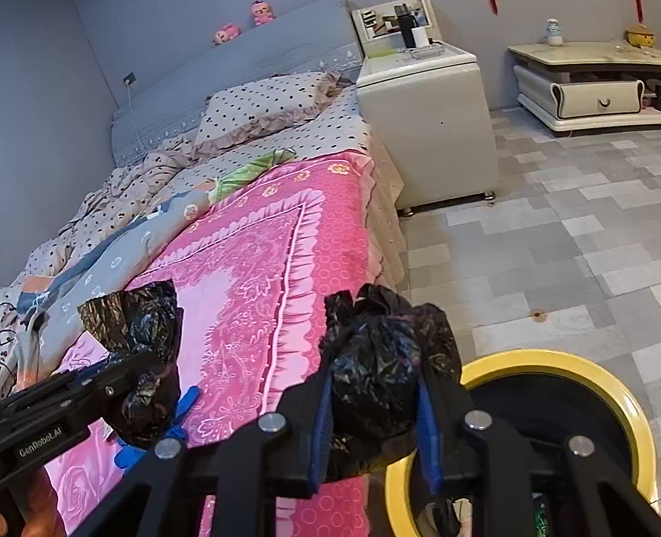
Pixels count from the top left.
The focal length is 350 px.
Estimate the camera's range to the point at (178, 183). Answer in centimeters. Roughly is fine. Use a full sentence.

The point at (178, 183) lies at roughly 155 centimeters from the camera.

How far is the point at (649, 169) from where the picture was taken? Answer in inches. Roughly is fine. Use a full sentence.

Looking through the camera, the point at (649, 169) is about 41 inches away.

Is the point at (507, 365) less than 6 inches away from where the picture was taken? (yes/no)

No.

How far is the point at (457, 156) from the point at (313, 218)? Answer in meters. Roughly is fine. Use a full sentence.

The Euclidean distance from the point at (457, 156) to the point at (313, 218) measures 0.84 meters.

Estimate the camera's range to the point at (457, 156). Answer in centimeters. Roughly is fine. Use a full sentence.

The distance from the camera to the point at (457, 156) is 120 centimeters.

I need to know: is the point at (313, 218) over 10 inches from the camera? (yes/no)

Yes.

